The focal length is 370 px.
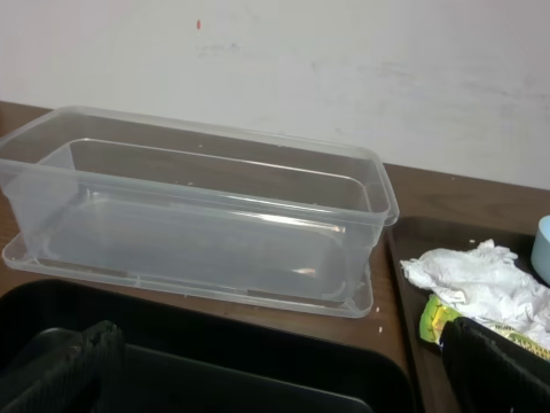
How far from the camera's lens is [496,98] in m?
0.542

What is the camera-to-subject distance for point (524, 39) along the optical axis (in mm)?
501

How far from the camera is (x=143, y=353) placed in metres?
0.271

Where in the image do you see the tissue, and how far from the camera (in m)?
(485, 286), 0.352 m

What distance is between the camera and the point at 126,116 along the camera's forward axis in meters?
0.387

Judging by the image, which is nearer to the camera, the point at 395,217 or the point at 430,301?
the point at 395,217

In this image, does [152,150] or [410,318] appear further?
[152,150]

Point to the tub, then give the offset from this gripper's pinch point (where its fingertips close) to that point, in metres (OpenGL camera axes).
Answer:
(187,207), offset (-0.068, 0.034, -0.191)

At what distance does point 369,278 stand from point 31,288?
0.918 feet

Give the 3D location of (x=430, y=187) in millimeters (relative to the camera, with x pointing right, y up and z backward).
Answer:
(237, 29, -562)

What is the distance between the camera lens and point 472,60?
521 millimetres

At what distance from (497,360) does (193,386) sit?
9.06 inches

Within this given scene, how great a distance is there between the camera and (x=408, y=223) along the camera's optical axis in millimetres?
436

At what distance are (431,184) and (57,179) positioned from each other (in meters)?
0.498

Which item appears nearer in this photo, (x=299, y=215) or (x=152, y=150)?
(x=299, y=215)

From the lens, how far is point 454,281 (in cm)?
35.7

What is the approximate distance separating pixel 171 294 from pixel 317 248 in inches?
5.27

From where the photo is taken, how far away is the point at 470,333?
8.0 cm

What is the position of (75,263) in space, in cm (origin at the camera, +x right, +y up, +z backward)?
(-18.2, -5.2, -34.0)
